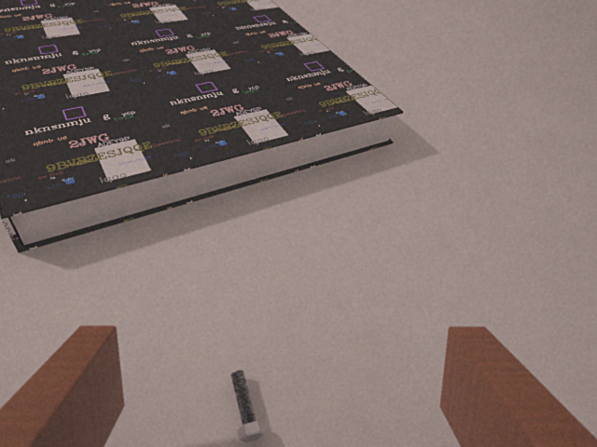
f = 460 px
end effector to the book @ (153, 106) axial: 4.1 in.
Cam-frame fingertip up/down to face the book @ (153, 106): Up.
the spot at (185, 432) left/right of gripper: Left.
remaining stroke from the jaw tips to the bolt @ (245, 410): 0.4 in.
Camera frame vertical offset sign from the gripper axis for the bolt @ (245, 410): Down.
